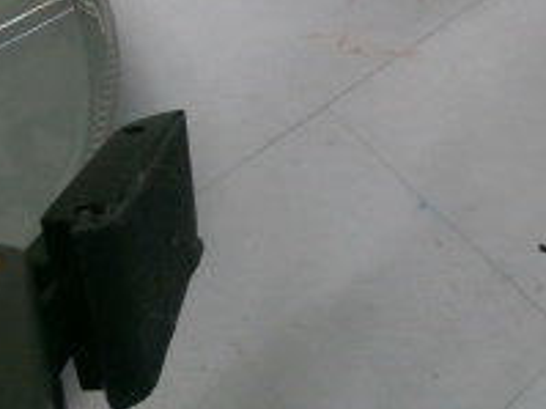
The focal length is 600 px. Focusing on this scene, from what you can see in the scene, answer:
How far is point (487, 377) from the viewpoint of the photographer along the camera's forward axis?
132 mm

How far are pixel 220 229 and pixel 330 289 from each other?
0.111 feet

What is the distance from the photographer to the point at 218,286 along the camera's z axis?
0.153 metres

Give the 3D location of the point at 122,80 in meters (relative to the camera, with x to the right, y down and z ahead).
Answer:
(-0.046, -0.038, 0.191)

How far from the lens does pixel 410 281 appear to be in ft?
0.479

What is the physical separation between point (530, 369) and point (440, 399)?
22 millimetres

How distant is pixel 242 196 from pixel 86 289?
8.7 cm

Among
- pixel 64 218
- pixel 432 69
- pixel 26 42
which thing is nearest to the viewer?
pixel 64 218

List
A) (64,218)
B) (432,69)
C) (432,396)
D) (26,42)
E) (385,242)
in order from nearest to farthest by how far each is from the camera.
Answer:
(64,218) → (432,396) → (385,242) → (432,69) → (26,42)

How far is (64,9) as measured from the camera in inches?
8.15

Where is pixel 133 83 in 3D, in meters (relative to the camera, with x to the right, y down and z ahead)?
(-0.042, -0.037, 0.190)

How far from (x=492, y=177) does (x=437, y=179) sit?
15 mm

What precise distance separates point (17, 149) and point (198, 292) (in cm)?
7.3

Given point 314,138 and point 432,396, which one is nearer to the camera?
point 432,396

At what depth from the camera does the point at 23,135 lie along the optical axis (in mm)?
184

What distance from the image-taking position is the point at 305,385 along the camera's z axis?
137 millimetres

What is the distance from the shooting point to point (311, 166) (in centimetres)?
16.6

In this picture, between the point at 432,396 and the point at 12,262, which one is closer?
the point at 12,262

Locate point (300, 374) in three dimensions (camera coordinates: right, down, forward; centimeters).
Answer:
(0.7, 4.0, 13.9)

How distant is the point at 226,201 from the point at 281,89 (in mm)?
41

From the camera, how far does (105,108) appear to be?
15.1 cm

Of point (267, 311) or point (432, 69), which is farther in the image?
point (432, 69)

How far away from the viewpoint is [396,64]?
7.10 inches
